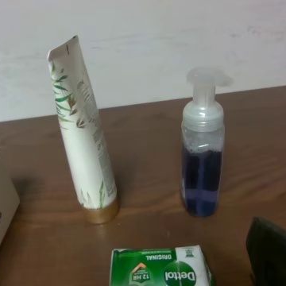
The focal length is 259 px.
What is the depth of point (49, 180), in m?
0.402
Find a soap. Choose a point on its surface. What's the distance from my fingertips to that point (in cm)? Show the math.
Where the fingertips would meet: at (118, 236), depth ≈ 9.5 cm
Soap: at (163, 267), depth ≈ 22.7 cm
Ahead = object depth − fingertip depth = 22.7 − 9.5 = 13.2 cm
Right of the fingertips ≈ 3.9 cm
Down from the fingertips ≈ 7.6 cm
Distance = √(ahead² + right² + down²) = √(13.2² + 3.9² + 7.6²) = 15.7 cm
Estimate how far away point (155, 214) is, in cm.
32.0
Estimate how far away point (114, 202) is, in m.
0.317
